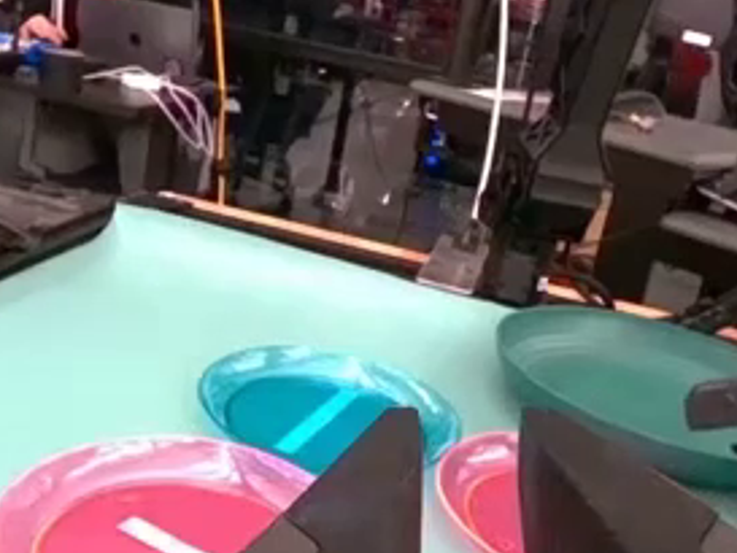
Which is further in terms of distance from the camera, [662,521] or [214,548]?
[214,548]

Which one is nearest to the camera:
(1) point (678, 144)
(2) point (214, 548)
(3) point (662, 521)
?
(3) point (662, 521)

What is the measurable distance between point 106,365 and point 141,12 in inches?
73.26

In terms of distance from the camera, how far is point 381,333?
0.648 meters

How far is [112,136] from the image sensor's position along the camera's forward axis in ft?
7.221

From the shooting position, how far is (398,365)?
60.0cm

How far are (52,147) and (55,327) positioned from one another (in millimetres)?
1822

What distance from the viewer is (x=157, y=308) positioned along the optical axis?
620 millimetres

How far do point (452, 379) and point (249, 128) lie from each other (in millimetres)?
2959

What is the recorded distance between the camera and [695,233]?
1031mm

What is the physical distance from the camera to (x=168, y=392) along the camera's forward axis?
0.505 metres

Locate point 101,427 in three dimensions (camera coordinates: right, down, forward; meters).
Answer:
(-0.139, 0.079, 0.457)

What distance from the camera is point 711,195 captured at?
3.409 ft

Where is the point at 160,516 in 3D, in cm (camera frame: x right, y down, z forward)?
(-9.3, 10.7, 39.0)

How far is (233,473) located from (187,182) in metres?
1.829

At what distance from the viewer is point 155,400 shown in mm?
492

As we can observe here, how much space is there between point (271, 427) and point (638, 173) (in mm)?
725

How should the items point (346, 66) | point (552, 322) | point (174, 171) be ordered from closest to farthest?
point (552, 322), point (174, 171), point (346, 66)

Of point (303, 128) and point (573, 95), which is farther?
point (303, 128)

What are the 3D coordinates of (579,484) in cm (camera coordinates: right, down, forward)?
(2.0, 2.0, 8.2)

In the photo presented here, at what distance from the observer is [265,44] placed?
10.912ft

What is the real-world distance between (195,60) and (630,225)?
1.475 meters

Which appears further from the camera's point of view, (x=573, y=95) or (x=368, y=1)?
(x=368, y=1)
